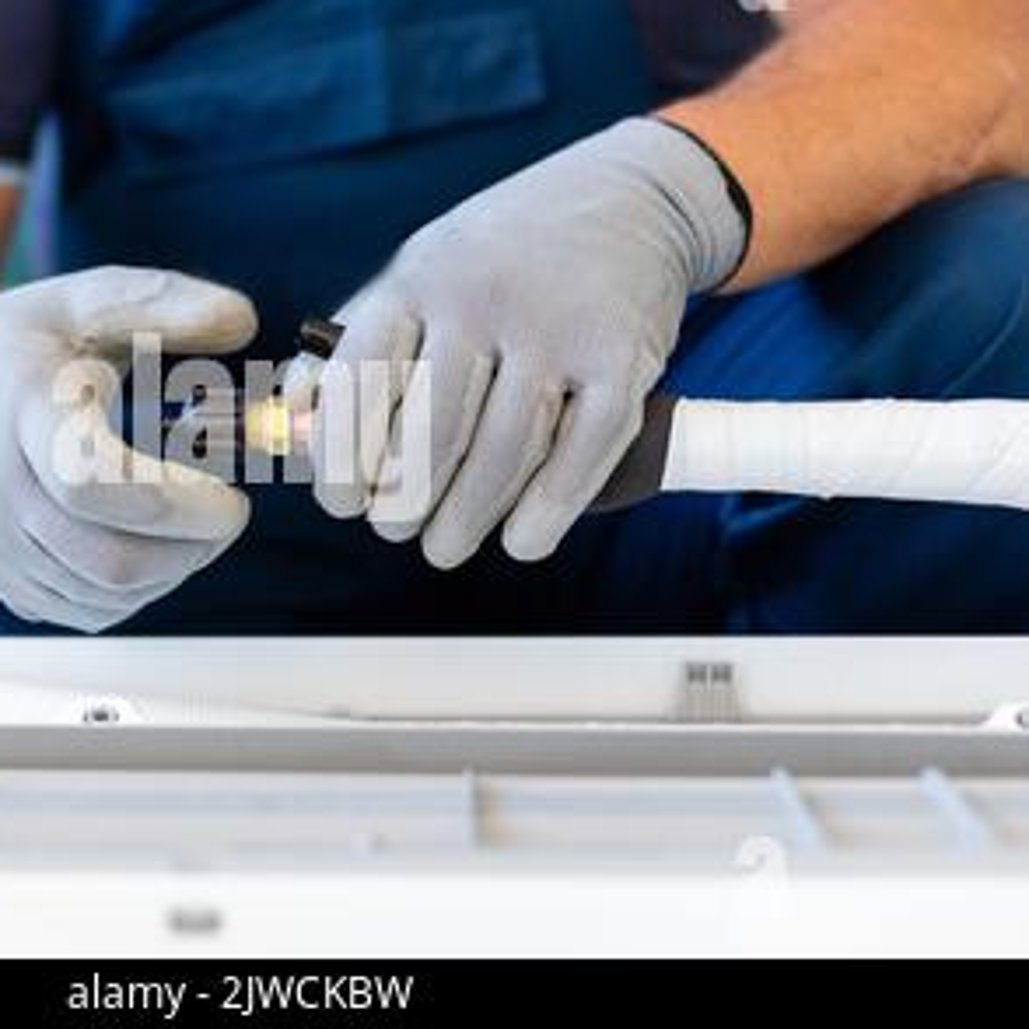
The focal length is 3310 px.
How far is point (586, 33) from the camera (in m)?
1.310
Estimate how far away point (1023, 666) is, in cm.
127.4
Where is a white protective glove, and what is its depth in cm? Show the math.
Position in the image: (523, 344)
Opposite edges: (358, 516), (705, 148)
Size in the image = sqrt((705 - 358)**2 + (516 - 148)**2) = 506 px
Physical size ~ 18.5 cm
Depth = focal length * physical size / size in the image = 3310 * 18.5 / 506 = 121.0 cm
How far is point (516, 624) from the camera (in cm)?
134.8
